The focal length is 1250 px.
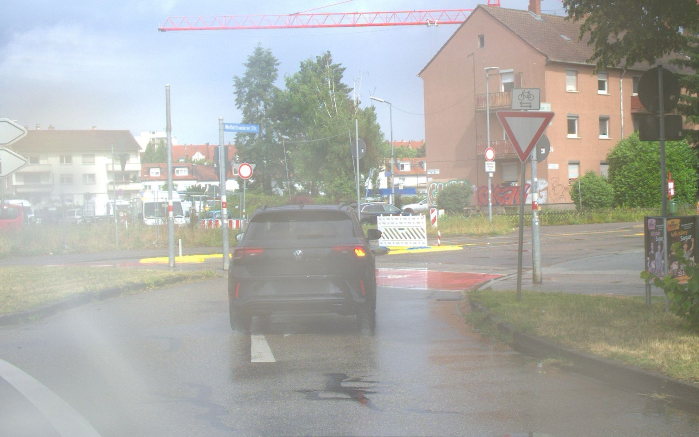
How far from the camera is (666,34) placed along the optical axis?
15.1 metres

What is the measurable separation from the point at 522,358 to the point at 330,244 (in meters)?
2.51

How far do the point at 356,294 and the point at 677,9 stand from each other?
527 centimetres

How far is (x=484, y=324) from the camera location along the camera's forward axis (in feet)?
52.1

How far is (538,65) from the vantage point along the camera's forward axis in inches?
2895

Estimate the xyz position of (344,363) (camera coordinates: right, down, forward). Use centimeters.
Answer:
(-3, 170, 1427)

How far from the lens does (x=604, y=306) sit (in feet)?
56.1

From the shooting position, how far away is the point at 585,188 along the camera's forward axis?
70480 mm

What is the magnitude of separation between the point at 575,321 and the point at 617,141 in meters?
64.5

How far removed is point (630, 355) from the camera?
11.3 meters

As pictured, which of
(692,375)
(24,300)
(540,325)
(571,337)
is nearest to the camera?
(692,375)

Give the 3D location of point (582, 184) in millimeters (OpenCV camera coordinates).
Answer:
(14068, -1733, 74474)

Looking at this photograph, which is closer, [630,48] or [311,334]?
[311,334]

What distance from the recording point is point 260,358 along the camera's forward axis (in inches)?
561

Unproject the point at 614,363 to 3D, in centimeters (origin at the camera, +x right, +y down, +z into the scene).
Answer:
(236, 132, 1103)

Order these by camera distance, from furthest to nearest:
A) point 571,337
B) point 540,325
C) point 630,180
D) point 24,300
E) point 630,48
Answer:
point 630,180
point 24,300
point 630,48
point 540,325
point 571,337

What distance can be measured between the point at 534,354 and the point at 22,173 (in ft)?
35.0

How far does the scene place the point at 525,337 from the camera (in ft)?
45.0

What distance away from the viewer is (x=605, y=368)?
1114 centimetres

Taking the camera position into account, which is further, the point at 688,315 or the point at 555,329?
the point at 555,329

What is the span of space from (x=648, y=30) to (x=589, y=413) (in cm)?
749

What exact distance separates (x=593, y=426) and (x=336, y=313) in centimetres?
607

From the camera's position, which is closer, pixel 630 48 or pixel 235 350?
pixel 235 350
